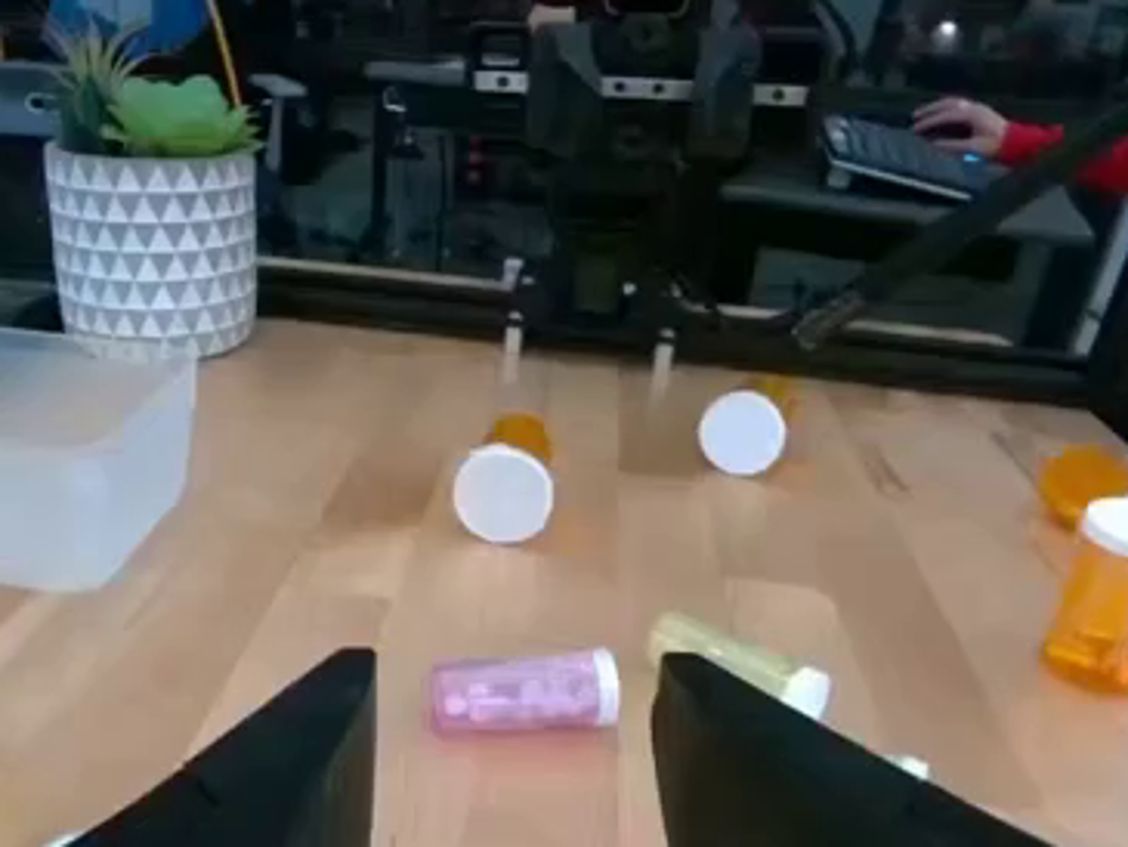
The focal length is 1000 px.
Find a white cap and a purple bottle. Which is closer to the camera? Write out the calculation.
White cap: at (505, 489), depth ~ 44.9 cm
Purple bottle: at (499, 693), depth ~ 34.1 cm
Depths: 34.1 < 44.9
Answer: purple bottle
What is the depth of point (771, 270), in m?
1.123
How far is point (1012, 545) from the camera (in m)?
0.503
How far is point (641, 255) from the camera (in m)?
0.694
